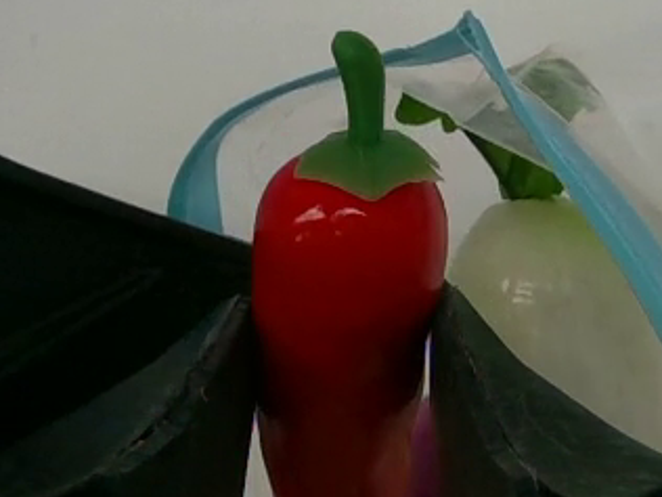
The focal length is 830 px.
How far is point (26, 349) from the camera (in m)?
0.130
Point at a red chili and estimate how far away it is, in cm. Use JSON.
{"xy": [352, 225], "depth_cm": 12.1}
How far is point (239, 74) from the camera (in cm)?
43.7
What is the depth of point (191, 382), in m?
0.101
